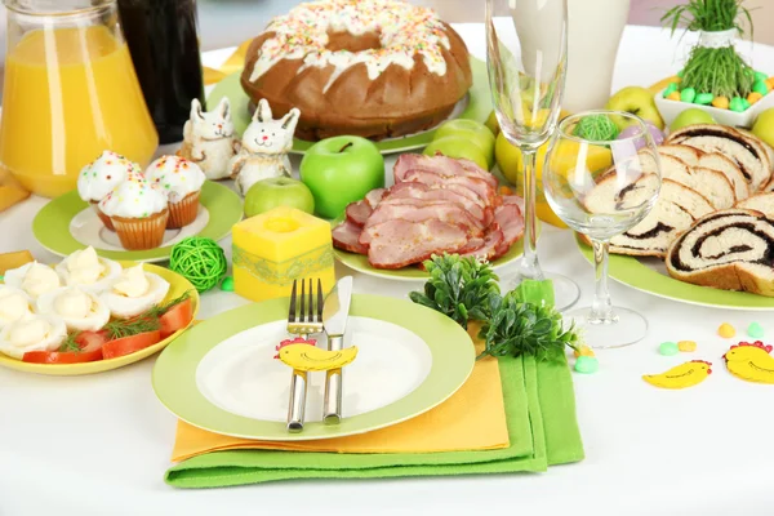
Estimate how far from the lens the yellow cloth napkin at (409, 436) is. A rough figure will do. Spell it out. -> one hundred four centimetres
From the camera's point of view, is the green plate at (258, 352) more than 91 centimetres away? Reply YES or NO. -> YES
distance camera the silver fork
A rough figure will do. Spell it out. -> one hundred fifteen centimetres
